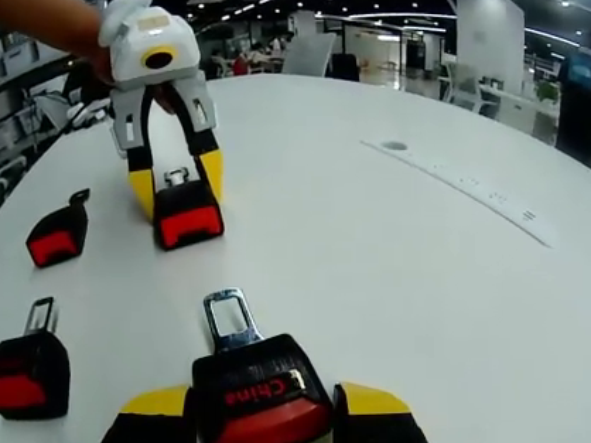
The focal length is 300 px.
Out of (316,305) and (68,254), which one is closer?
(316,305)

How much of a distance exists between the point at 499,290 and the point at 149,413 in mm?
229

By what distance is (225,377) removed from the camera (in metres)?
0.10

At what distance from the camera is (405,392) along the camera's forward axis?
124 mm

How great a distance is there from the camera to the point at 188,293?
180mm

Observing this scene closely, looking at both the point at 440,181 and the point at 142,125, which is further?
the point at 440,181

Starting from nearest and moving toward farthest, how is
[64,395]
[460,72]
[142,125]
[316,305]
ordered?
[64,395]
[316,305]
[142,125]
[460,72]

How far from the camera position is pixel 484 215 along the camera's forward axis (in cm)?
27.4

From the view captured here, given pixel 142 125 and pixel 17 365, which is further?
pixel 142 125

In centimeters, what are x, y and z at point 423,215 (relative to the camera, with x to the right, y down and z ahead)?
(12.2, -0.8, 26.7)

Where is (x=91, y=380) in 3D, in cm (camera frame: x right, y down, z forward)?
(-11.0, 8.5, 11.8)

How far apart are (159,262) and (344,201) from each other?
17.5 cm

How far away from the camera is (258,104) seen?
736mm

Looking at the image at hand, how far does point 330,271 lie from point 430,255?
0.277 ft

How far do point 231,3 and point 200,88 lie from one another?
23.072ft

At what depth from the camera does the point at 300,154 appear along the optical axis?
39.8 cm

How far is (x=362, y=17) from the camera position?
210.67 inches

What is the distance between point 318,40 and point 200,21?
5.61 metres

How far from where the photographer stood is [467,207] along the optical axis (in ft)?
0.94

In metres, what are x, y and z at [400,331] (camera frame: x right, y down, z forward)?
(0.062, 0.061, 0.157)

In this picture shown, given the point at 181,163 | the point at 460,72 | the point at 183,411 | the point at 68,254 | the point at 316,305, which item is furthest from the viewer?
the point at 460,72

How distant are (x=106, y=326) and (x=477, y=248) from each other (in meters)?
0.29

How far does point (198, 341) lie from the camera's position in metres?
0.15
